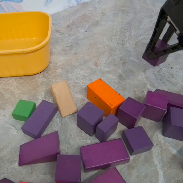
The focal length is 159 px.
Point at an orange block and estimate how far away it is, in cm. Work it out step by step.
Position in the image: (105, 99)
Endpoints: (88, 85), (117, 109)
Apparent size = sqrt((117 - 88)^2 + (109 - 85)^2) = 38 px
True size ≈ 6.0 cm
Depth = focal length * true size / apparent size = 159 * 6.0 / 38 = 25.1 cm
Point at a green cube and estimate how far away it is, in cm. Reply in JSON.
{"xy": [24, 110], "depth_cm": 25.9}
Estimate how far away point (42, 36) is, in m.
0.408
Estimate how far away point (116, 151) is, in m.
0.207
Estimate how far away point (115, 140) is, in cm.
21.6
